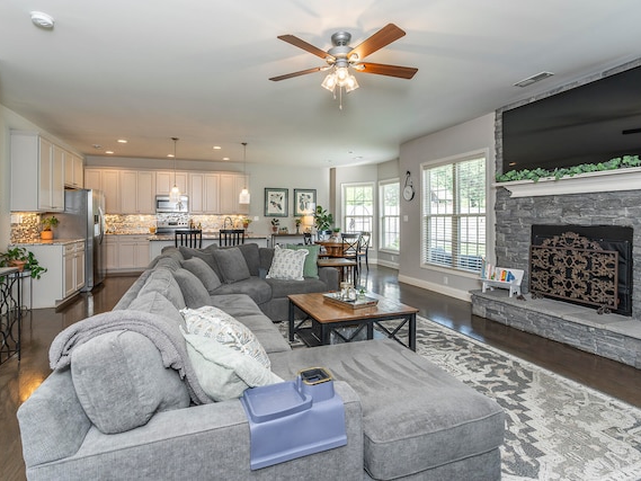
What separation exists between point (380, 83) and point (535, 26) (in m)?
1.57

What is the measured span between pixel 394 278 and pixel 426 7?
224 inches

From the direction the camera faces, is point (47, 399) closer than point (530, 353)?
Yes

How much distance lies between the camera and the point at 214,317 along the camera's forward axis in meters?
1.76

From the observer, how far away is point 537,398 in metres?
2.61

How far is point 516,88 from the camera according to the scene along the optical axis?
4.36 meters

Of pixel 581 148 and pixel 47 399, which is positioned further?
pixel 581 148

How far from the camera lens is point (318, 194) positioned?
33.7 ft

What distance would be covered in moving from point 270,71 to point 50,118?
3.87 meters

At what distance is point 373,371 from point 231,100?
13.1 ft

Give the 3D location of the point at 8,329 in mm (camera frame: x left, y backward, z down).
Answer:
(3143, -3587, 897)

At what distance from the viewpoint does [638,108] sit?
3575 mm

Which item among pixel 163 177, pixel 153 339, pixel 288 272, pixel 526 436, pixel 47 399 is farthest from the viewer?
pixel 163 177

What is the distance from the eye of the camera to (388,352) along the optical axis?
2189 mm

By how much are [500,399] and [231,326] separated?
2.03m

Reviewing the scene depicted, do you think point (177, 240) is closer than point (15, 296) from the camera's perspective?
No

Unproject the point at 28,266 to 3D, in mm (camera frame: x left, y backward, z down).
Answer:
(3697, -4520, 329)

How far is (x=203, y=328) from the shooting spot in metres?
1.61

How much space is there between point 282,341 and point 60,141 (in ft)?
22.4

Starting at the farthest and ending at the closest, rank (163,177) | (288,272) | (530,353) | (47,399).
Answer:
1. (163,177)
2. (288,272)
3. (530,353)
4. (47,399)

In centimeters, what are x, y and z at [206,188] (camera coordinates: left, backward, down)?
(280, -887, -127)

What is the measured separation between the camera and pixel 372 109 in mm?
5092

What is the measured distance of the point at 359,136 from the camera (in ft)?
22.0
